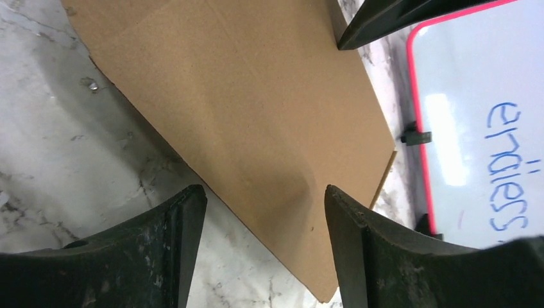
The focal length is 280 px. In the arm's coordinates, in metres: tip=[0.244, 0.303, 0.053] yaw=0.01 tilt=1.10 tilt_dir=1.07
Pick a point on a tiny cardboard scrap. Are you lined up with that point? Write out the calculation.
Tiny cardboard scrap: at (231, 70)
Where the gripper would land if lowered straight down: (263, 190)
Offset right in the image ≈ -0.029 m
Offset up in the image ≈ 0.055 m
Image right, in the arm's axes = (cos(yaw), sin(yaw)) = (cos(0.01), sin(0.01)) = (1.000, 0.010)
Image up, in the arm's axes = (-sin(yaw), cos(yaw)) = (-0.010, 1.000)
Move = offset right · image right + offset up · image up = -0.029 · (1.000, 0.010) + 0.055 · (-0.010, 1.000) = (-0.030, 0.055) m
New position = tip + move = (0.244, 0.303) + (-0.030, 0.055) = (0.214, 0.358) m
Length of the move = √((-0.030)² + 0.055²) = 0.063 m
Lined up (within 0.02 m)? 0.063 ≥ 0.02, so no
